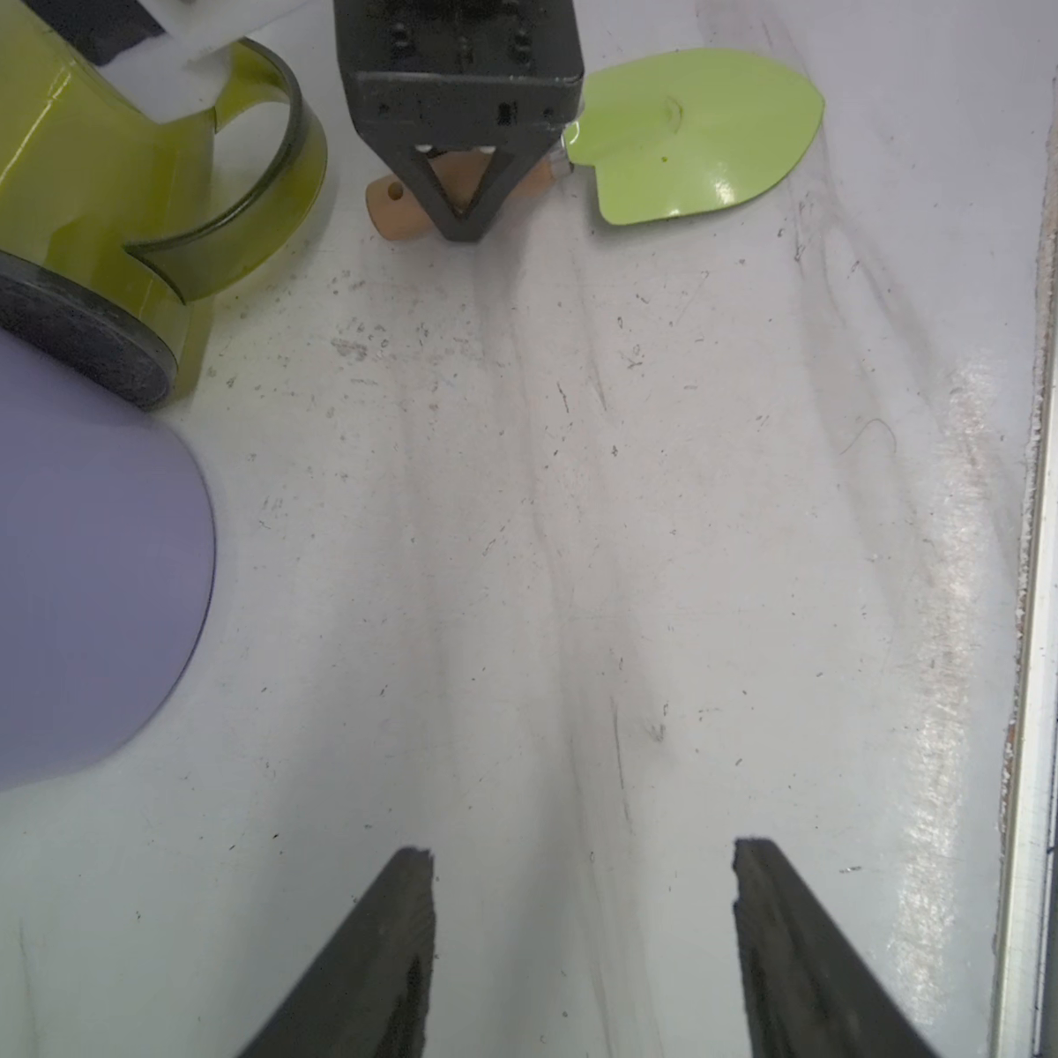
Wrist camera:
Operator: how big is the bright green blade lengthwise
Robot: 4.0 in.
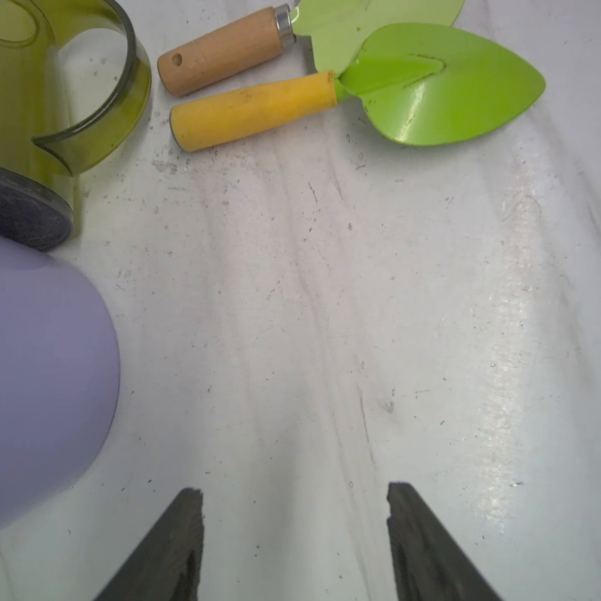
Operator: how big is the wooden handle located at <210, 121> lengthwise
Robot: 3.7 in.
